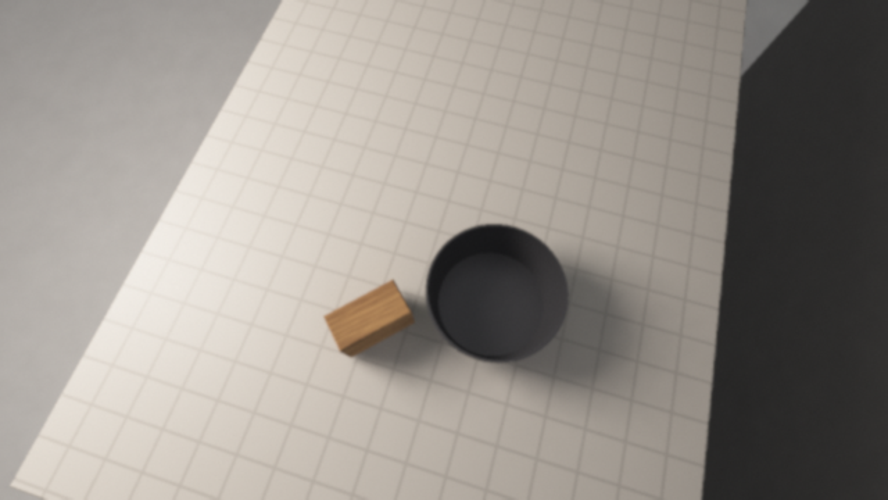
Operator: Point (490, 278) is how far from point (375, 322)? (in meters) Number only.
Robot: 0.12
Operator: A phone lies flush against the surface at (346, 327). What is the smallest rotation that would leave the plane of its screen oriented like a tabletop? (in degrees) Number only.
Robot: 0
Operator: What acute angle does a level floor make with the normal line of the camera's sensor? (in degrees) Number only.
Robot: 70
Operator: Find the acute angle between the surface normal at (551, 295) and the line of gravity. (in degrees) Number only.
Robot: 77
